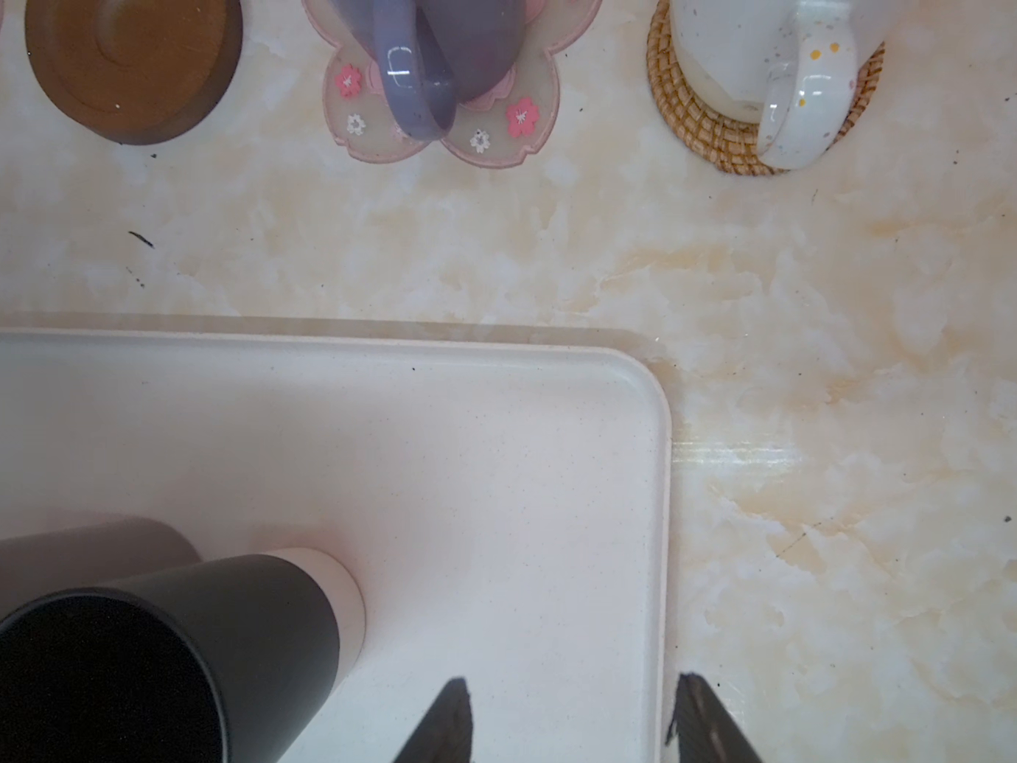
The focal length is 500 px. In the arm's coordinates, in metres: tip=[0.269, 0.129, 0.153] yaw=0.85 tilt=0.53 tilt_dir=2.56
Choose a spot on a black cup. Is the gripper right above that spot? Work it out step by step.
Black cup: at (57, 739)
Where the gripper would land: (592, 562)
Error right in the image: about -0.174 m
Error up in the image: about -0.044 m
Image right, in the arm's axes = (cos(yaw), sin(yaw)) = (cos(0.85), sin(0.85)) = (0.660, 0.751)
Image up, in the arm's axes = (-sin(yaw), cos(yaw)) = (-0.751, 0.660)
Move = error right * image right + error up * image up = -0.174 * (0.660, 0.751) + (-0.044) * (-0.751, 0.660) = (-0.082, -0.160) m
New position = tip + move = (0.269, 0.129) + (-0.082, -0.160) = (0.187, -0.031) m
Distance to move = sqrt((-0.082)^2 + (-0.160)^2) = 0.180 m
Lined up (within 0.02 m)? 0.180 >= 0.02, so no
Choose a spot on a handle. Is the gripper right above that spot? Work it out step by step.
Handle: at (420, 93)
Where the gripper would land: (592, 562)
Error right in the image: about -0.063 m
Error up in the image: about 0.169 m
Image right, in the arm's axes = (cos(yaw), sin(yaw)) = (cos(0.85), sin(0.85)) = (0.660, 0.751)
Image up, in the arm's axes = (-sin(yaw), cos(yaw)) = (-0.751, 0.660)
Move = error right * image right + error up * image up = -0.063 * (0.660, 0.751) + 0.169 * (-0.751, 0.660) = (-0.168, 0.064) m
New position = tip + move = (0.269, 0.129) + (-0.168, 0.064) = (0.101, 0.193) m
Distance to move = sqrt((-0.168)^2 + 0.064^2) = 0.180 m
Lined up (within 0.02 m)? 0.180 >= 0.02, so no
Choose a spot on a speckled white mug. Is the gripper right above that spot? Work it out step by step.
Speckled white mug: at (769, 57)
Where the gripper would land: (592, 562)
Error right in the image: about 0.062 m
Error up in the image: about 0.177 m
Image right, in the arm's axes = (cos(yaw), sin(yaw)) = (cos(0.85), sin(0.85)) = (0.660, 0.751)
Image up, in the arm's axes = (-sin(yaw), cos(yaw)) = (-0.751, 0.660)
Move = error right * image right + error up * image up = 0.062 * (0.660, 0.751) + 0.177 * (-0.751, 0.660) = (-0.092, 0.163) m
New position = tip + move = (0.269, 0.129) + (-0.092, 0.163) = (0.177, 0.292) m
Distance to move = sqrt((-0.092)^2 + 0.163^2) = 0.187 m
Lined up (within 0.02 m)? 0.187 >= 0.02, so no
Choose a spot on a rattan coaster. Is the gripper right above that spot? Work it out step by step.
Rattan coaster: at (715, 136)
Where the gripper would land: (592, 562)
Error right in the image: about 0.055 m
Error up in the image: about 0.186 m
Image right, in the arm's axes = (cos(yaw), sin(yaw)) = (cos(0.85), sin(0.85)) = (0.660, 0.751)
Image up, in the arm's axes = (-sin(yaw), cos(yaw)) = (-0.751, 0.660)
Move = error right * image right + error up * image up = 0.055 * (0.660, 0.751) + 0.186 * (-0.751, 0.660) = (-0.103, 0.164) m
New position = tip + move = (0.269, 0.129) + (-0.103, 0.164) = (0.166, 0.293) m
Distance to move = sqrt((-0.103)^2 + 0.164^2) = 0.194 m
Lined up (within 0.02 m)? 0.194 >= 0.02, so no
